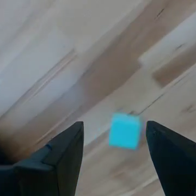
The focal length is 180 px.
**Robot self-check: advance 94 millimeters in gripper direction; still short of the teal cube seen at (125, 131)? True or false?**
false

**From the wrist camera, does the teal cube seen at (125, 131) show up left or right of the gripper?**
right

